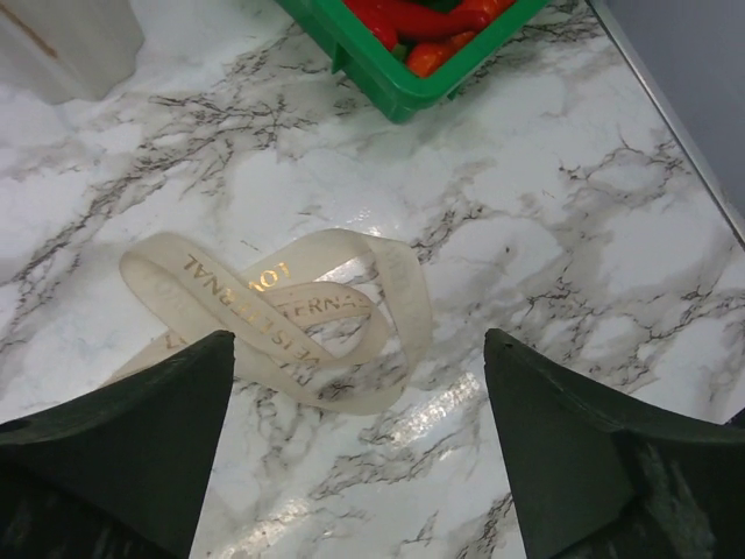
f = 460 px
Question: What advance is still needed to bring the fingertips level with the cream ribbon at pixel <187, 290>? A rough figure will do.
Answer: About 8 centimeters

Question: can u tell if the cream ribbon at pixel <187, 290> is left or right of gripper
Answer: Left

